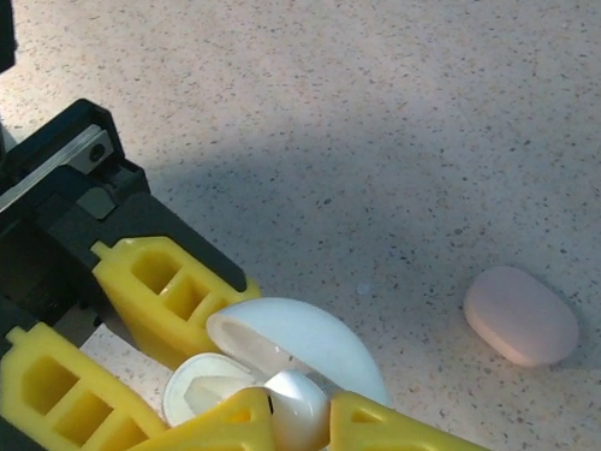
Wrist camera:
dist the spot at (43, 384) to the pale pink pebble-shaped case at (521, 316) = 22.6 cm.
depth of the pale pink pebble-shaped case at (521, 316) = 24.6 cm.
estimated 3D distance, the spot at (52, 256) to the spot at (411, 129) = 26.2 cm.
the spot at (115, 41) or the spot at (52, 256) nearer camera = The spot at (52, 256).
